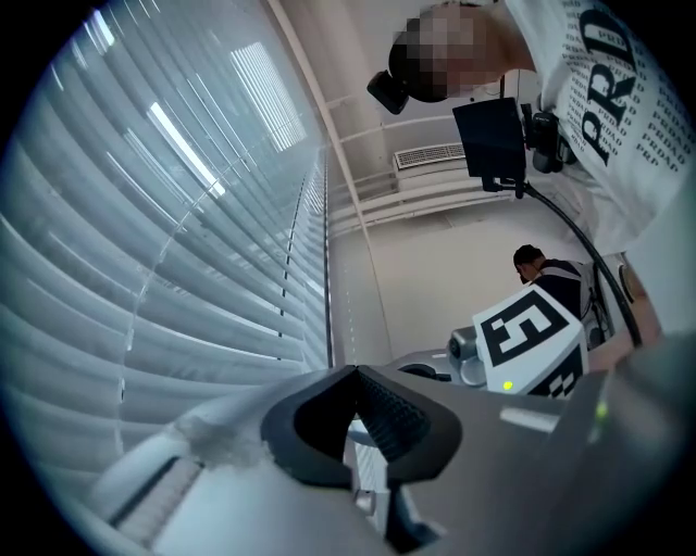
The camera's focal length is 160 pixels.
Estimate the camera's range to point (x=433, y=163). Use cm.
134.8 cm from the camera.

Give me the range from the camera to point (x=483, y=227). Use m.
I'd estimate 1.689 m.

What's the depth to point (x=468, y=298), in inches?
Approximately 53.8 in.

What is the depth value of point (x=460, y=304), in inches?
53.4 in or so.

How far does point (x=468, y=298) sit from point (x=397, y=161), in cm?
roughly 146.5 cm

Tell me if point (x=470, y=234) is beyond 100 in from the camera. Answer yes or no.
No.

